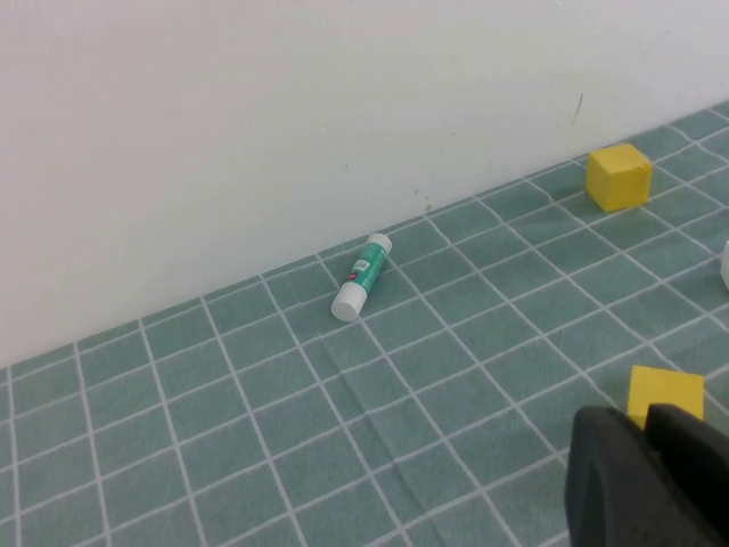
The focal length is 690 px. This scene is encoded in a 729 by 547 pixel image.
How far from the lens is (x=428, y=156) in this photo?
55.7cm

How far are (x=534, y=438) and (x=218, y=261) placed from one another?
0.904 ft

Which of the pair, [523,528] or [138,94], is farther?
[138,94]

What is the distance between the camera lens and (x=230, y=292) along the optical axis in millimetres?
552

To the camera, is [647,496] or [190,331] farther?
[190,331]

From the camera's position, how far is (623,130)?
62.1 cm

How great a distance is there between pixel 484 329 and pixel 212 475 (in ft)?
0.653

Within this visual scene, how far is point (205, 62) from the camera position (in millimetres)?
444

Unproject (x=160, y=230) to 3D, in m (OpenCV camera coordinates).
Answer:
(-0.150, -0.036, 0.503)

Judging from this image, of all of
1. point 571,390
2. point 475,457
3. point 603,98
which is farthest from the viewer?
point 603,98

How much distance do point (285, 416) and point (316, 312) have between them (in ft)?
0.327

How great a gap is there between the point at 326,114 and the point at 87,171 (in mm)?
167

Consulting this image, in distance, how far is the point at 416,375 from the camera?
45.1 centimetres

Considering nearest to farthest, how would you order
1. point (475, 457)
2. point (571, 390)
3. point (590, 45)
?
point (475, 457) < point (571, 390) < point (590, 45)

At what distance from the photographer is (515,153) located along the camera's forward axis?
0.589 meters

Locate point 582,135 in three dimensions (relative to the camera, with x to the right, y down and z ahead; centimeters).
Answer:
(18.7, -12.7, 60.6)

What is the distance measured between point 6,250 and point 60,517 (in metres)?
0.182

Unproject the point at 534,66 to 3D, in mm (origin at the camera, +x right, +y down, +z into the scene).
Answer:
(131, -167, 545)

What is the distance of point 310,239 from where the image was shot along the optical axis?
22.10 inches

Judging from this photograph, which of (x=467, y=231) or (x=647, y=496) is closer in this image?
(x=647, y=496)

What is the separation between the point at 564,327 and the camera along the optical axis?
0.461m

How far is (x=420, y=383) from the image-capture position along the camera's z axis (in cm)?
44.5

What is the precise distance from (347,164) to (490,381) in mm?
202
